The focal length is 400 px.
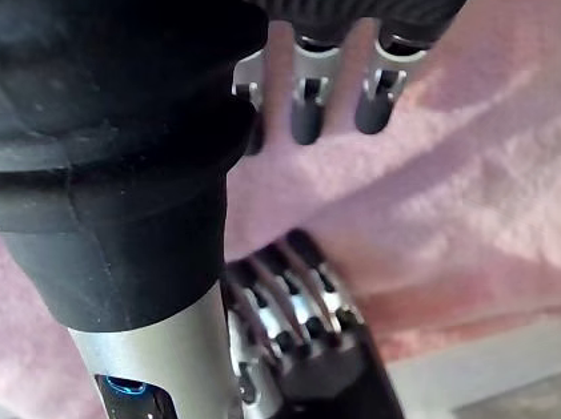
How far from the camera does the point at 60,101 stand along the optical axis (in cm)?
4.7

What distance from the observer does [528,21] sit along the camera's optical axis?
0.185 metres

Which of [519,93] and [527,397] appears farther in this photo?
[527,397]

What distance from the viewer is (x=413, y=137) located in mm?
202

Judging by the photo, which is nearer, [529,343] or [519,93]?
[519,93]

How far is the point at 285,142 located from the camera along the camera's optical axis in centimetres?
18.6

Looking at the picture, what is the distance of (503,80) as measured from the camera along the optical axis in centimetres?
19.1

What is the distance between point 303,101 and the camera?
16.3cm

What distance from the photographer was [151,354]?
7.5cm

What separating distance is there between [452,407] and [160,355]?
17.64 inches

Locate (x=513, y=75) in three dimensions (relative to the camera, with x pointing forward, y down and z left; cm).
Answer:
(19.1, -6.4, -11.1)

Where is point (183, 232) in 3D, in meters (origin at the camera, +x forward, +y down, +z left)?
(0.066, 0.004, 0.016)

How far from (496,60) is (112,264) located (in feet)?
0.638

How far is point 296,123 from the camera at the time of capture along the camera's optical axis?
0.175m

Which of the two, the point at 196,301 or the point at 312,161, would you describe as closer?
the point at 196,301

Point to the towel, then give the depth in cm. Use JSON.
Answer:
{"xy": [531, 164], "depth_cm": 22.9}

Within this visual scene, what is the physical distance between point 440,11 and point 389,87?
58 mm
